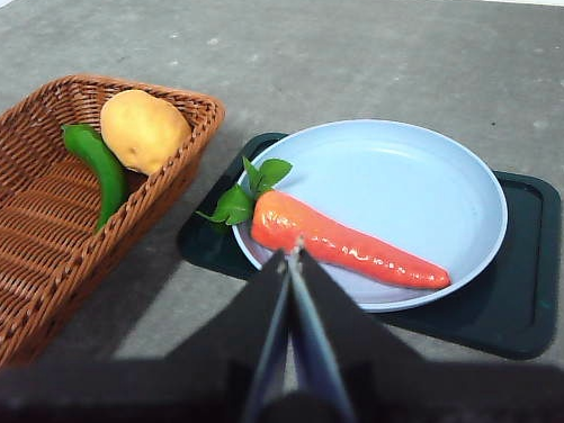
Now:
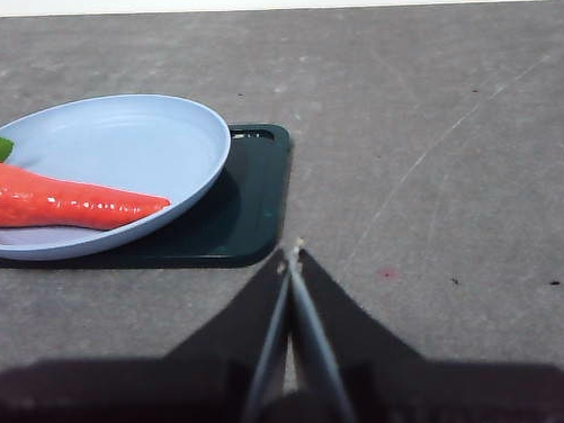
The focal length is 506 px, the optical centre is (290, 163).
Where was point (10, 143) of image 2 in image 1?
[289, 166]
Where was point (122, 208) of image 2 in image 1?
[401, 270]
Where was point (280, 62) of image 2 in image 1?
[538, 84]
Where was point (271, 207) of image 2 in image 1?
[547, 294]
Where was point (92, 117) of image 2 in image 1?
[352, 139]
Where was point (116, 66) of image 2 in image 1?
[359, 65]
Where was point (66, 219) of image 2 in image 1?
[350, 267]
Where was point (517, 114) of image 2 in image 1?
out of view
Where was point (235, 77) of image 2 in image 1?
[486, 98]
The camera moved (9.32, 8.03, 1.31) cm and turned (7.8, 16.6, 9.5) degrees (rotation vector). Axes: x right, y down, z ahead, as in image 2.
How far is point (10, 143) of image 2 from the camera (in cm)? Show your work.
In image 1: (289, 166)
Lens distortion: small
Corrected for the turn = (289, 166) rotated by (-7.8, -16.6, -9.5) degrees = (144, 250)
Shift in x = 144 − 10 = 134 px
Pixels from centre = 144 − 290 = -146 px
Depth = (focal length × move right − pixels from centre × move ahead) / shift = (506 × 9.32 − (-146) × 1.31) / 134 = (4715.92 − (-191.26)) / 134 = 4907.18 / 134 = 36.6 cm
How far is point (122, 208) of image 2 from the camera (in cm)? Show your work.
In image 1: (401, 270)
Lens distortion: small
Corrected for the turn = (401, 270) rotated by (-7.8, -16.6, -9.5) degrees = (276, 333)
Shift in x = 276 − 122 = 154 px
Pixels from centre = 276 − 290 = -14 px
Depth = (focal length × move right − pixels from centre × move ahead) / shift = (506 × 9.32 − (-14) × 1.31) / 154 = (4715.92 − (-18.34)) / 154 = 4734.26 / 154 = 30.7 cm
